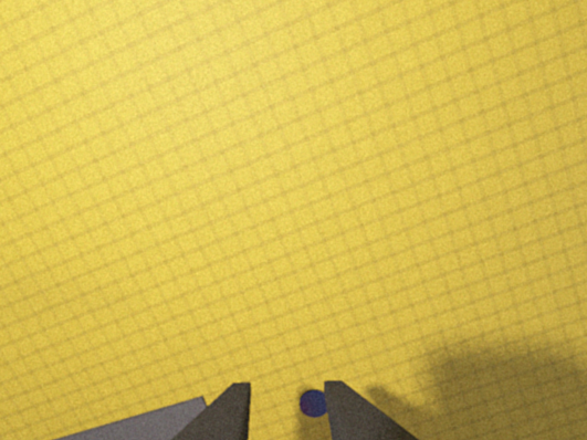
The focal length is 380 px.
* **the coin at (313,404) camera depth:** 0.219 m.
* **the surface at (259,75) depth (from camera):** 0.187 m.
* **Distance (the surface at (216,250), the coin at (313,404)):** 0.108 m.
